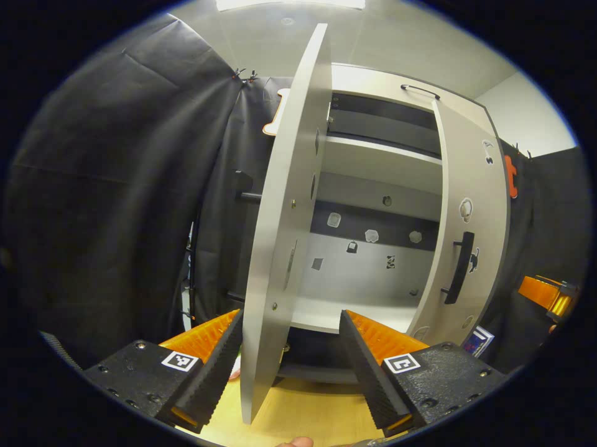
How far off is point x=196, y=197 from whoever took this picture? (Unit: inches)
24.5
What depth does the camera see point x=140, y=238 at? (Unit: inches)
16.0
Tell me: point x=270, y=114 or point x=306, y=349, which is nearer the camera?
point x=306, y=349
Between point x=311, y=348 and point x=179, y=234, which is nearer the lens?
point x=311, y=348
